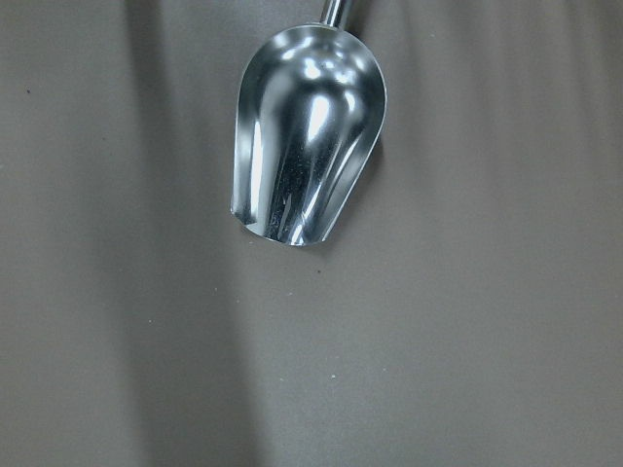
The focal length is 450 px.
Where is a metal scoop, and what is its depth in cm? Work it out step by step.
Position in the image: (307, 137)
Edges: (237, 110), (379, 131)
Size in the image = √((379 − 237)² + (131 − 110)²) = 144 px
Physical size ≈ 9.5 cm
Depth = focal length × physical size ÷ size in the image = 450 × 9.5 ÷ 144 = 29.7 cm
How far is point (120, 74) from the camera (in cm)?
32.8
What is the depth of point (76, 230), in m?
0.331
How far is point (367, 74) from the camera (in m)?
0.289
